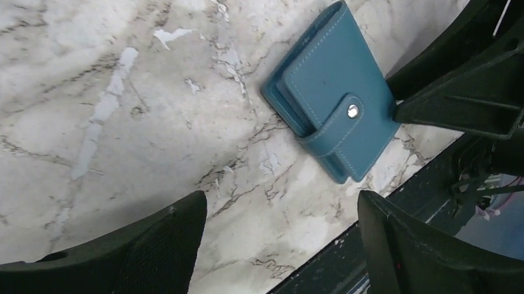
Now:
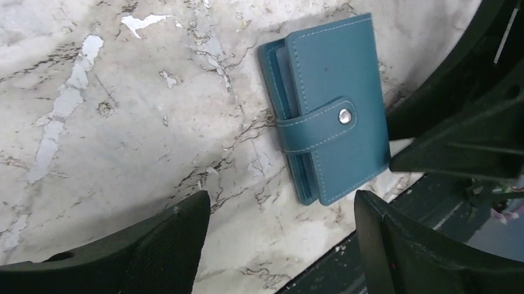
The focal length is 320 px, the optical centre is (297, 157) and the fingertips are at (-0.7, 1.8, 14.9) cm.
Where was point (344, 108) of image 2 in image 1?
[351, 104]
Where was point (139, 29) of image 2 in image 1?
[168, 42]
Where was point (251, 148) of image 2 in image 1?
[262, 149]
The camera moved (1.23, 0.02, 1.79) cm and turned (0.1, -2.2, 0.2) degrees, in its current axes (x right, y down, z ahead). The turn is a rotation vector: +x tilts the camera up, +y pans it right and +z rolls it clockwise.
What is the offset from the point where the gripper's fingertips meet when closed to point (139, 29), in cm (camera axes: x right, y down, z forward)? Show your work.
In image 1: (168, 42)
Lens distortion: small
With the camera's turn undone = (168, 42) rotated by (-0.1, 2.2, -0.2) degrees = (182, 45)
Parallax in x = 182 - 139 = 43 px
Pixels from centre = 182 - 297 = -115 px
Depth = (focal length × move right - pixels from centre × move ahead) / parallax = (320 × 1.23 - (-115) × 1.79) / 43 = (393.6 - (-205.85)) / 43 = 599.45 / 43 = 13.9 cm
Right of the camera = (x - centre x) × depth / focal length = (139 - 297) × 13.9 / 320 = -6.9 cm
Down from the camera = (y - centre y) × depth / focal length = (29 - 157) × 13.9 / 320 = -5.6 cm
From the fingertips = (right, down, depth) - fingertips = (-6.9, -5.6, 13.9) - (-0.7, 1.8, 14.9) = (-6.2, -7.4, -1.0) cm
Between the fingers? no
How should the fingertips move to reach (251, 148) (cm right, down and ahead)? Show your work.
In image 1: (262, 149)
Lens distortion: small
With the camera's turn undone = (262, 149) rotated by (-0.1, 2.2, -0.2) degrees = (274, 150)
Parallax in x = 274 - 251 = 23 px
Pixels from centre = 274 - 297 = -23 px
Depth = (focal length × move right - pixels from centre × move ahead) / parallax = (320 × 1.23 - (-23) × 1.79) / 23 = (393.6 - (-41.17)) / 23 = 434.77 / 23 = 18.9 cm
Right of the camera = (x - centre x) × depth / focal length = (251 - 297) × 18.9 / 320 = -2.7 cm
Down from the camera = (y - centre y) × depth / focal length = (148 - 157) × 18.9 / 320 = -0.5 cm
From the fingertips = (right, down, depth) - fingertips = (-2.7, -0.5, 18.9) - (-0.7, 1.8, 14.9) = (-2.0, -2.3, 4.0) cm
Between the fingers? no
